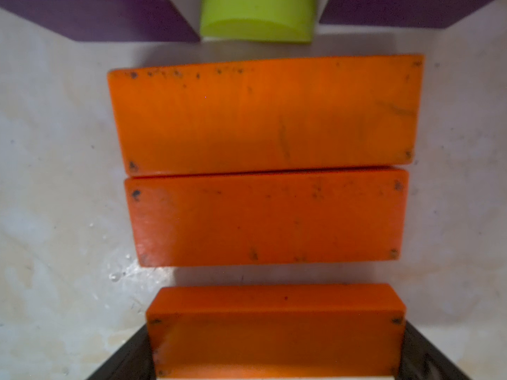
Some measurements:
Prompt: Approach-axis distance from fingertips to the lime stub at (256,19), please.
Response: 1.3 centimeters.

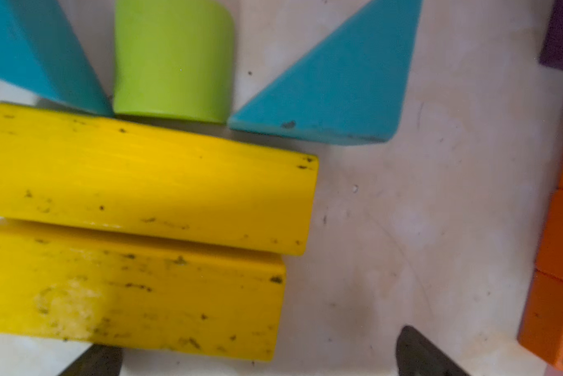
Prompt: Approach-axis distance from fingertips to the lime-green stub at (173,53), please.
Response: 2.0 centimeters.

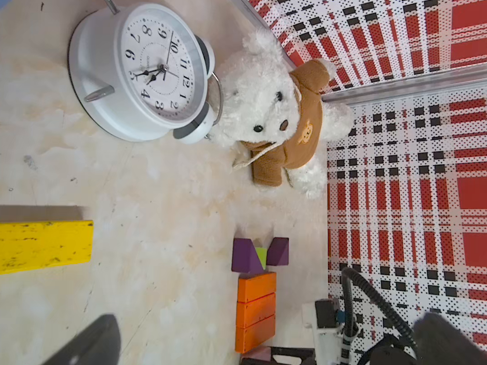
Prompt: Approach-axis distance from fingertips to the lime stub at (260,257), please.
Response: 28.1 centimeters.

